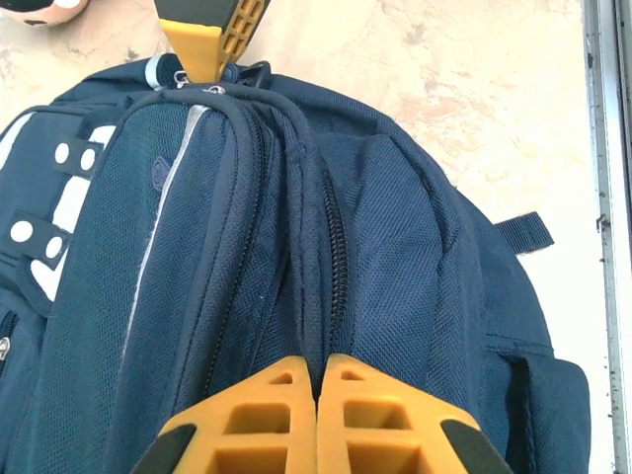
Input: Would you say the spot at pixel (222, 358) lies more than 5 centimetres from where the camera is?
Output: yes
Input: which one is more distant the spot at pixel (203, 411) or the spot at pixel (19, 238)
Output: spot at pixel (19, 238)
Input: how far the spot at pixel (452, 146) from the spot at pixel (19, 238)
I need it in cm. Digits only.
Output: 31
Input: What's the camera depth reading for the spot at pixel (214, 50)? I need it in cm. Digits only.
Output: 21
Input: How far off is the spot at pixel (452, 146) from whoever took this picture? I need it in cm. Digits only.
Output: 28
